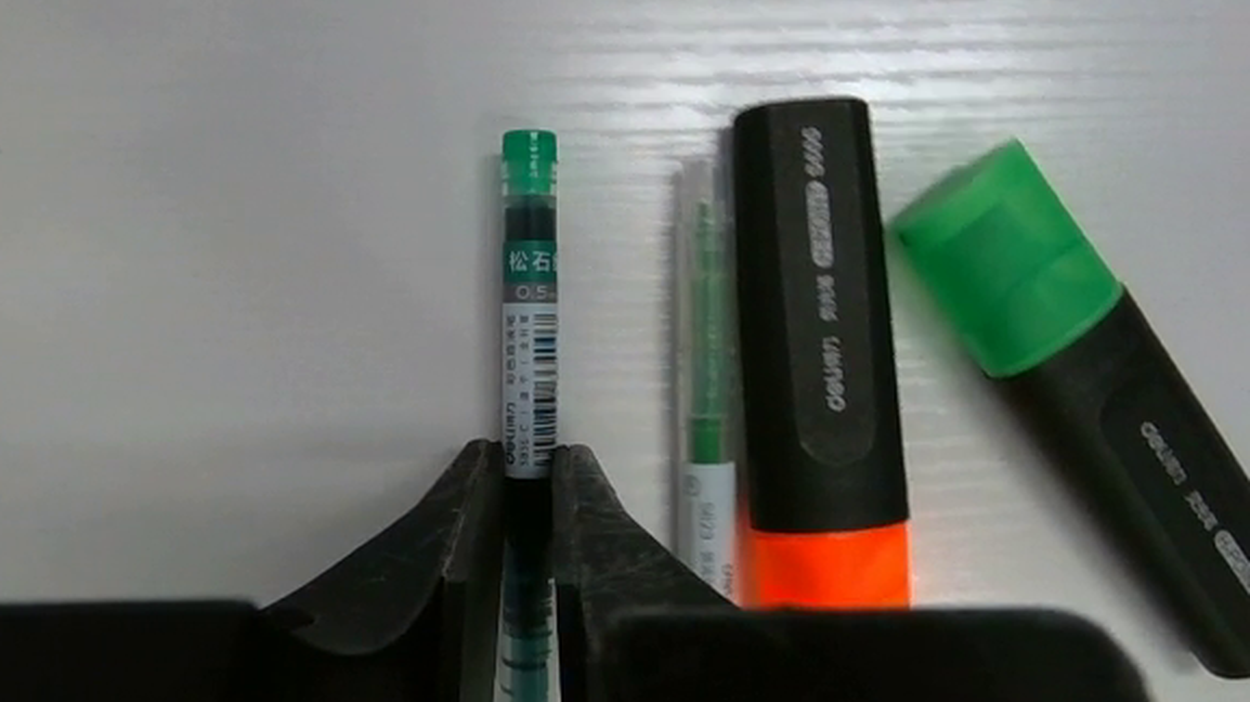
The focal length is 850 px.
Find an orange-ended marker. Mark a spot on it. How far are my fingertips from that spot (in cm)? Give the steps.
Where the fingertips would meet: at (529, 460), depth ≈ 14.9 cm
Orange-ended marker: at (824, 436), depth ≈ 14.1 cm
Ahead = object depth - fingertip depth = 14.1 - 14.9 = -0.8 cm
Right of the fingertips ≈ 4.9 cm
Down from the fingertips ≈ -0.5 cm
Straight-line distance = √(ahead² + right² + down²) = √((-0.8)² + 4.9² + (-0.5)²) = 5.0 cm
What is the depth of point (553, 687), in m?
0.152
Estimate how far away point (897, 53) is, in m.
0.151
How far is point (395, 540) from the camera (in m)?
0.098
